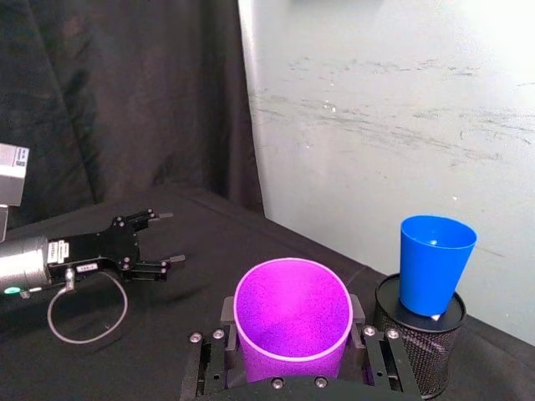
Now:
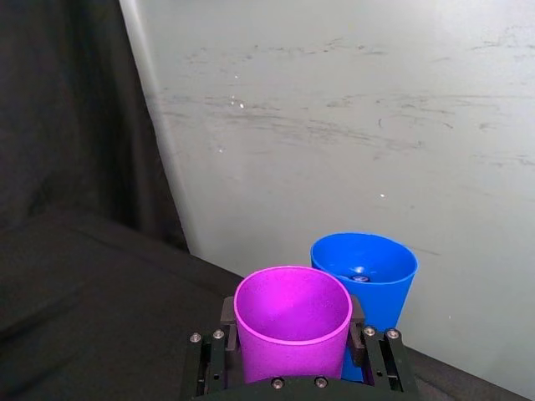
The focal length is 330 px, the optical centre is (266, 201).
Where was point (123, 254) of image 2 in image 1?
[232, 221]
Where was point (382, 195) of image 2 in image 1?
[454, 198]
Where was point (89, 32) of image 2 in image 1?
[214, 40]
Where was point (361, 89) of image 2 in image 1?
[447, 104]
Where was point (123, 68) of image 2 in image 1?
[234, 71]
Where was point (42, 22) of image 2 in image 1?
[184, 34]
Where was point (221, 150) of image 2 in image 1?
[308, 146]
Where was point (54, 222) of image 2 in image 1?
[173, 191]
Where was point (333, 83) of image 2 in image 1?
[421, 97]
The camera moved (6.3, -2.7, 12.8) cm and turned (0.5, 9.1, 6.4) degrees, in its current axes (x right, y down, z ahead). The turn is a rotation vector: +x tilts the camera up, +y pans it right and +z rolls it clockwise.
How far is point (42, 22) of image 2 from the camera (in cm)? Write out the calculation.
Match in image 1: (184, 34)
Lens distortion: small
Corrected for the turn = (184, 34) rotated by (-0.5, -9.1, -6.4) degrees = (107, 42)
Parallax in x = 107 − 42 = 65 px
Pixels from centre = 107 − 266 = -159 px
Depth = (focal length × move right − pixels from centre × move ahead) ÷ parallax = (330 × 6.3 − (-159) × 12.8) ÷ 65 = (2079 − (-2035.2)) ÷ 65 = 4114.2 ÷ 65 = 63.3 cm
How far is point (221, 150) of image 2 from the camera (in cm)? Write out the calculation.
Match in image 1: (308, 146)
Lens distortion: small
Corrected for the turn = (308, 146) rotated by (-0.5, -9.1, -6.4) degrees = (249, 148)
Parallax in x = 249 − 221 = 28 px
Pixels from centre = 249 − 266 = -17 px
Depth = (focal length × move right − pixels from centre × move ahead) ÷ parallax = (330 × 6.3 − (-17) × 12.8) ÷ 28 = (2079 − (-217.6)) ÷ 28 = 2296.6 ÷ 28 = 82.0 cm
